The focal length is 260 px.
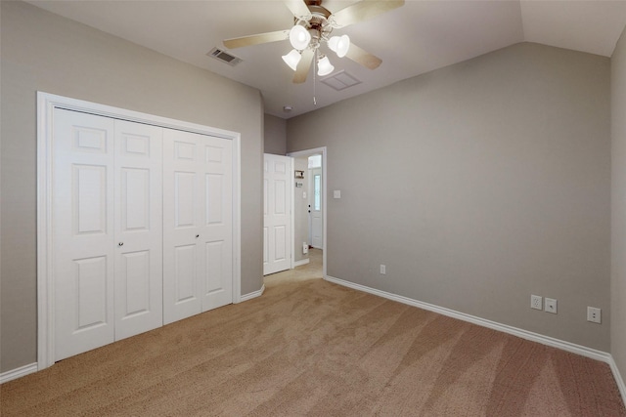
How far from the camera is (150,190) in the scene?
2.56m

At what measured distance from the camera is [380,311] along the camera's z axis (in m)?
2.97

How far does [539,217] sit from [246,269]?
3159 mm

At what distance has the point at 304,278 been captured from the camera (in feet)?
13.6

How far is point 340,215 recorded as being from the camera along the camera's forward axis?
3.90 metres

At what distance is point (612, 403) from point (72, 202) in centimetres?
414

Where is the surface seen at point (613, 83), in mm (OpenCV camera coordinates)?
(2282, -950, 1945)

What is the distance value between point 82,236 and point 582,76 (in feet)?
14.4

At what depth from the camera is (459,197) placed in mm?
2771

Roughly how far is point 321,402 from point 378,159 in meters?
2.75

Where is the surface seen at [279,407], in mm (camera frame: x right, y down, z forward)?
(-210, 1239, 1592)

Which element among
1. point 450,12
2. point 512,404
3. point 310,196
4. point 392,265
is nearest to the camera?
point 512,404

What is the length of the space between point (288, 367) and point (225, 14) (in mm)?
2799

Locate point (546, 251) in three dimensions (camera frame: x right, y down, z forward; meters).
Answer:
(2.08, 0.38, 2.28)

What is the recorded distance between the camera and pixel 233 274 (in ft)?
10.5

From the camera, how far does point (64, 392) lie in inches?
68.5

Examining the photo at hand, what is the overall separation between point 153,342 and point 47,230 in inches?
49.6

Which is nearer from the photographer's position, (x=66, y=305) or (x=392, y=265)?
(x=66, y=305)

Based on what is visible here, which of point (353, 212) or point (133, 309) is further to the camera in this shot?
point (353, 212)

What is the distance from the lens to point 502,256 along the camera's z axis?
2.51 meters

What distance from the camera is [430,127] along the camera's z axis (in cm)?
296

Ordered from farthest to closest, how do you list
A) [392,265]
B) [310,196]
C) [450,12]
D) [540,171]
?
[310,196] → [392,265] → [540,171] → [450,12]
